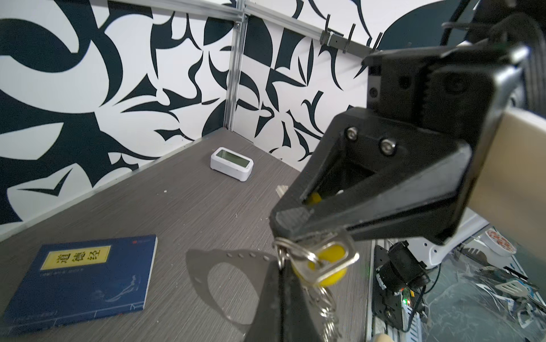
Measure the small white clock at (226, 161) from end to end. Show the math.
True size ≈ 14.2 cm
Endpoints: (211, 155), (250, 171)
Size in pixels = √((250 - 211)² + (171 - 155)²) = 42 px
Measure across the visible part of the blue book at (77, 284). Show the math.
True size ≈ 14.3 cm
Endpoints: (69, 243), (85, 320)
Size in pixels = √((85 - 69)² + (320 - 243)²) = 79 px
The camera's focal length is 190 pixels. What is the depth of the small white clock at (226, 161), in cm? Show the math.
Distance from the camera = focal length × true size / size in pixels = 190 × 14.2 / 42 = 64.2 cm
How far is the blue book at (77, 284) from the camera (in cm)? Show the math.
Distance from the camera = focal length × true size / size in pixels = 190 × 14.3 / 79 = 34.4 cm
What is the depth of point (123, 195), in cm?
49.7
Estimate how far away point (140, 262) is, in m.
0.385
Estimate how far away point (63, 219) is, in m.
0.418
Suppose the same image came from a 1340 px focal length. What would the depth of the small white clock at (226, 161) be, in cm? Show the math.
Distance from the camera = focal length × true size / size in pixels = 1340 × 14.2 / 42 = 453.0 cm
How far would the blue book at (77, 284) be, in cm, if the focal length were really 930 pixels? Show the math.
Distance from the camera = focal length × true size / size in pixels = 930 × 14.3 / 79 = 168.3 cm
